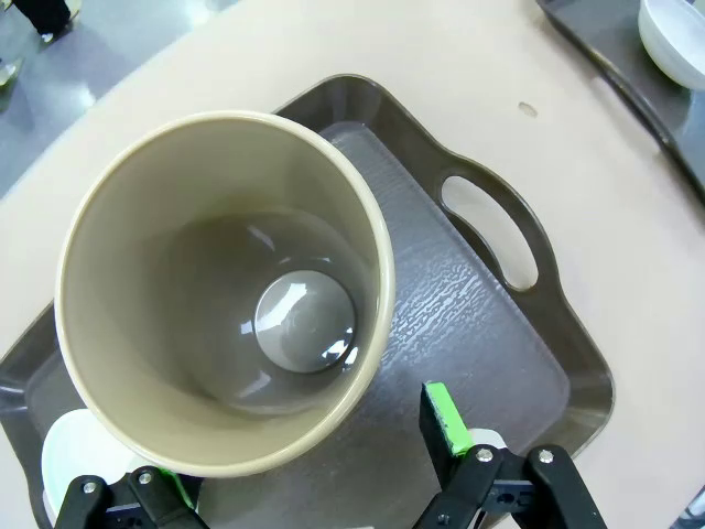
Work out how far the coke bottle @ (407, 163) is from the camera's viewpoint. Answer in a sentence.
I can't tell, because I don't see any coke bottle.

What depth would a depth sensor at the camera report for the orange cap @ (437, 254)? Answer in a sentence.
I'd need a view that shows the orange cap, and this one doesn't.

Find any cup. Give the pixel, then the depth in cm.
(221, 287), 19 cm

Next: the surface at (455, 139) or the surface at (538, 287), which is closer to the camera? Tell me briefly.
Looks like the surface at (538, 287).

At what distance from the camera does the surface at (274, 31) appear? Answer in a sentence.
It's 29 cm away.

